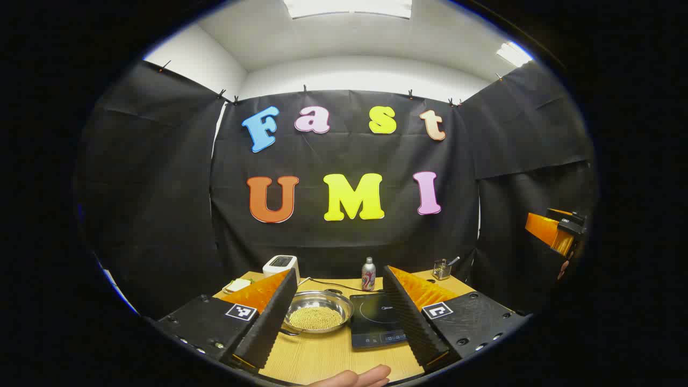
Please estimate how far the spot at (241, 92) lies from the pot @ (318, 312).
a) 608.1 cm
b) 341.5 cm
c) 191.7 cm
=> c
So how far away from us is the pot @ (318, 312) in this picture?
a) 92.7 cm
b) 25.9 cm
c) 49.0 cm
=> c
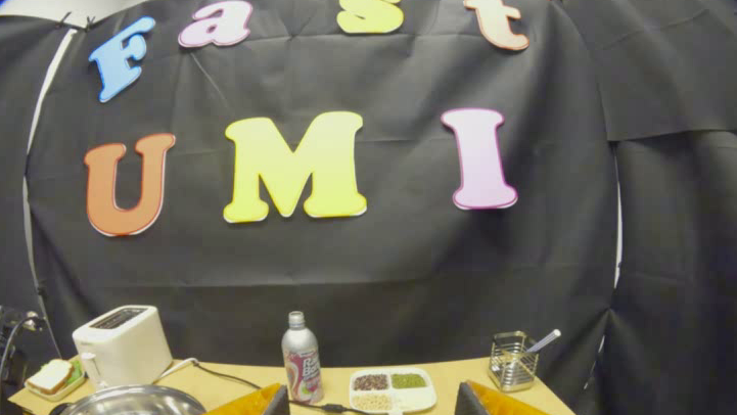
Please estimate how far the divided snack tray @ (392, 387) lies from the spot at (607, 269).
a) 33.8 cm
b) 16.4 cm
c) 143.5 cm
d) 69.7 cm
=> d
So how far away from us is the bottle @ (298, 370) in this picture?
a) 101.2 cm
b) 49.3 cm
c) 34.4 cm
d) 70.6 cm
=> b
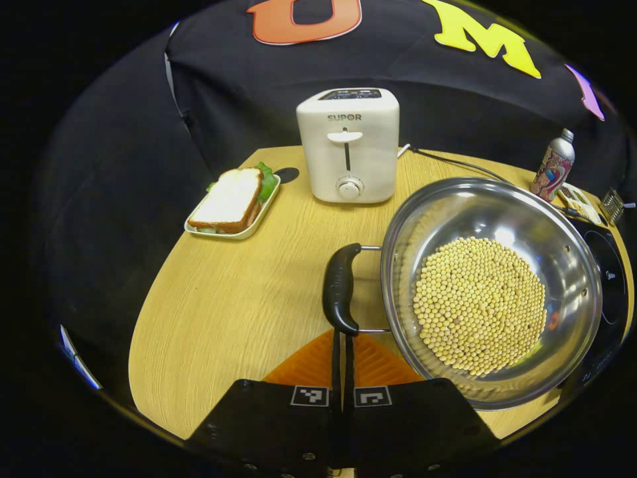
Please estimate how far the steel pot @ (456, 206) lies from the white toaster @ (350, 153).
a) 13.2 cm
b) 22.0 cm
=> a
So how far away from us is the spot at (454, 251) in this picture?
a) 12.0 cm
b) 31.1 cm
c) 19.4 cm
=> c
